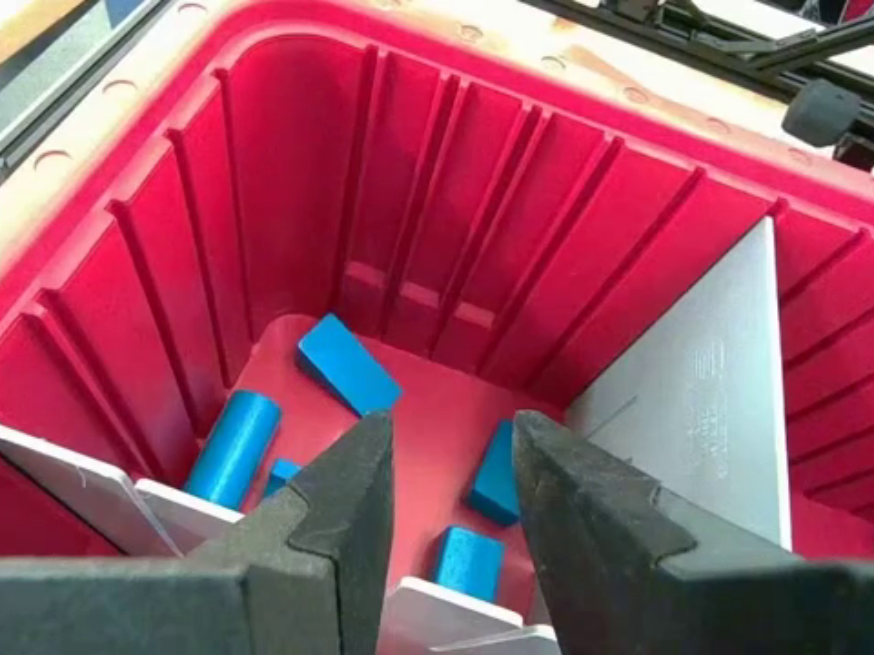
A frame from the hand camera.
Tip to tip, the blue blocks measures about three inches.
